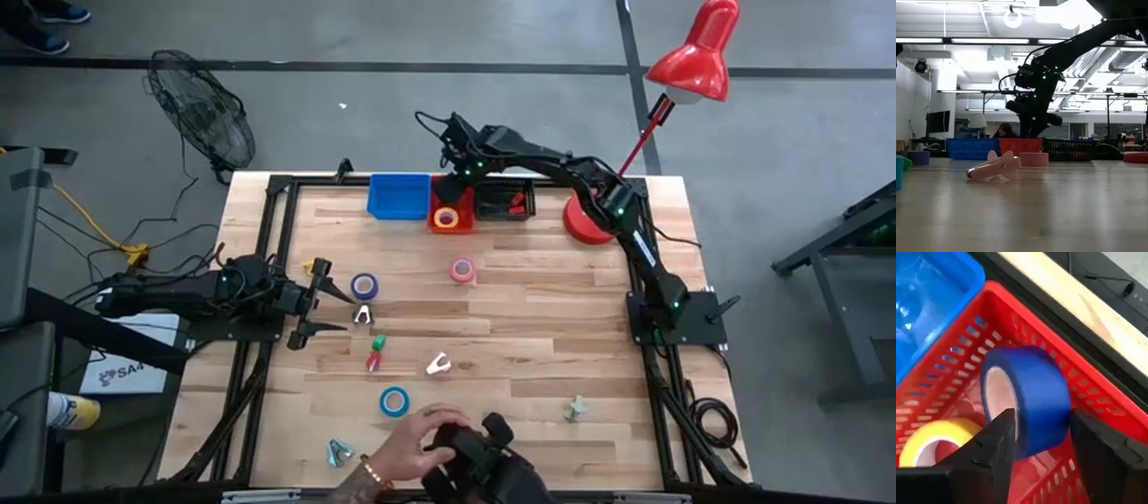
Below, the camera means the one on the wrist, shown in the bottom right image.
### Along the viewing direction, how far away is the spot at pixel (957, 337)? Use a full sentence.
The estimated depth of the spot at pixel (957, 337) from the camera is 121 millimetres.

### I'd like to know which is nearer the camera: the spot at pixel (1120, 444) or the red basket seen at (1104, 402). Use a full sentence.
Of the spot at pixel (1120, 444) and the red basket seen at (1104, 402), the one in front from the camera's view is the spot at pixel (1120, 444).

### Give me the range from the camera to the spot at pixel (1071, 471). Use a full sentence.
Relative to the camera, the spot at pixel (1071, 471) sits at a depth of 143 millimetres.

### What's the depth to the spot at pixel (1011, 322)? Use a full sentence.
From the viewpoint of this photo, the spot at pixel (1011, 322) is 126 millimetres away.

